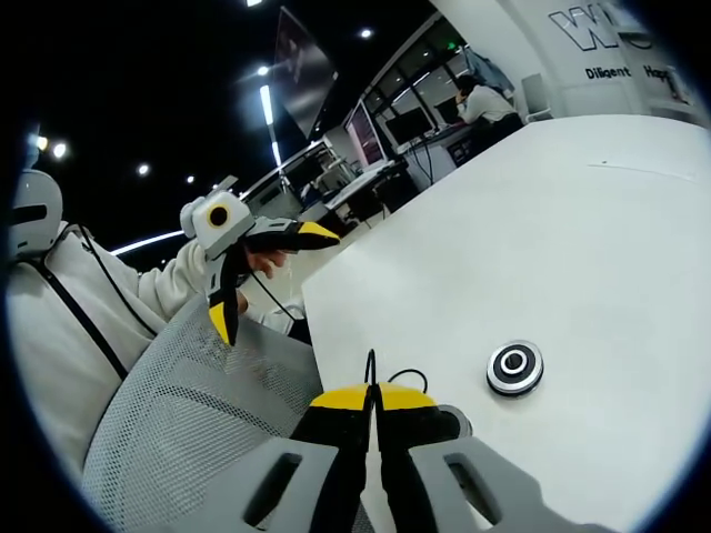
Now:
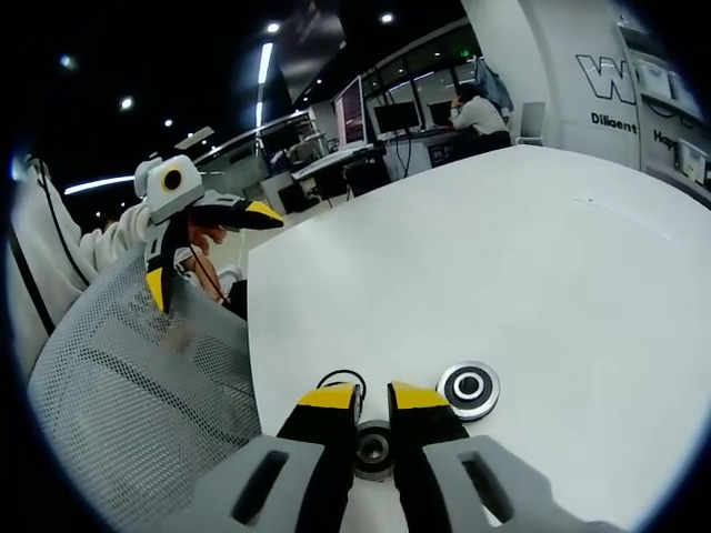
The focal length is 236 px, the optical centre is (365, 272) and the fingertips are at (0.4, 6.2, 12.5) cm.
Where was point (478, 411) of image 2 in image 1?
[524, 383]
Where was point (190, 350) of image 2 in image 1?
[267, 378]
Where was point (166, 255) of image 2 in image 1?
[226, 289]
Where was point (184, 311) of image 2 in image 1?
[253, 344]
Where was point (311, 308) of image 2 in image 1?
[370, 322]
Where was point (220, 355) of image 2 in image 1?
[294, 380]
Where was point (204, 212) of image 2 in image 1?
[259, 240]
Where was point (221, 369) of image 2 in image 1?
[296, 391]
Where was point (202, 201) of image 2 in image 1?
[254, 230]
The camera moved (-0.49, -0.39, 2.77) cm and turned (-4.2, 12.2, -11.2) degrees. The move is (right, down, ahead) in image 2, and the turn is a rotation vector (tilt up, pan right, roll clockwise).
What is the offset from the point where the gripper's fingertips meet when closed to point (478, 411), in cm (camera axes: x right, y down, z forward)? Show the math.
Match in image 1: (524, 383)
Lens distortion: too large to triangulate
Estimated depth: about 11.0 cm
Right of the camera: about 6.7 cm
Down from the camera: about 8.2 cm
Offset = (right, down, depth) - fingertips = (6.7, 8.2, 11.0) - (0.4, 6.2, 12.5) = (6.3, 2.0, -1.5) cm
Would the fingertips close on that exact spot? no
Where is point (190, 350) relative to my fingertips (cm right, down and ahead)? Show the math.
Match in image 1: (267, 378)
Lens distortion: too large to triangulate
Estimated depth: about 18.4 cm
Right of the camera: about -18.0 cm
Down from the camera: about 8.0 cm
Offset = (right, down, depth) - fingertips = (-18.0, 8.0, 18.4) - (0.4, 6.2, 12.5) = (-18.4, 1.8, 5.9) cm
Would the fingertips close on that exact spot? no
